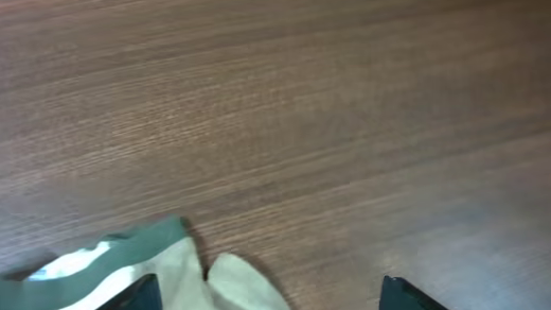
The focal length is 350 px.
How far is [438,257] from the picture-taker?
19.5 cm

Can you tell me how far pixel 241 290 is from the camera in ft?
0.61

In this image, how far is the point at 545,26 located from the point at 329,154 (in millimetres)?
212

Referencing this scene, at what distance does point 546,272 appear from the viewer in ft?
0.63

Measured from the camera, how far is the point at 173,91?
0.24 meters

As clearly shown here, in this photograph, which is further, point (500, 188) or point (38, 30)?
point (38, 30)

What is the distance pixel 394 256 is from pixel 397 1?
0.675 ft

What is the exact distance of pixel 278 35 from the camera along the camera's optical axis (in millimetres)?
266

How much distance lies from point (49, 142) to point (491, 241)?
0.932ft

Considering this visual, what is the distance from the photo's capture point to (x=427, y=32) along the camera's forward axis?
269 mm

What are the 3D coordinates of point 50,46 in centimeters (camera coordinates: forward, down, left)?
(26.2, -8.2, 17.0)

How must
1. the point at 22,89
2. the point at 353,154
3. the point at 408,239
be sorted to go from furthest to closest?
the point at 22,89 > the point at 353,154 > the point at 408,239

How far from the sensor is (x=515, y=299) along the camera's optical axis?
18.5 cm

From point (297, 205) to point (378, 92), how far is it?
0.10 meters

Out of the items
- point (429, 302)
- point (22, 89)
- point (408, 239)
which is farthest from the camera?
point (22, 89)

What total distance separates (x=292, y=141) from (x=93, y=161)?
129 millimetres

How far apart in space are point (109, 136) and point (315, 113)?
0.454 feet

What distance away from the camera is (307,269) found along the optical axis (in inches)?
7.58

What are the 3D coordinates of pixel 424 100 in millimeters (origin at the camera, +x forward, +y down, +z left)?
(241, -38, -105)

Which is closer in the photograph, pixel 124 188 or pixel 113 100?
pixel 124 188

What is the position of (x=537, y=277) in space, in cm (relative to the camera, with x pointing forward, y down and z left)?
(19.0, 7.0, -14.9)

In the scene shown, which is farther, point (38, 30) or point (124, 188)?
point (38, 30)

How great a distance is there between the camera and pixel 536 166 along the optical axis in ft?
0.72
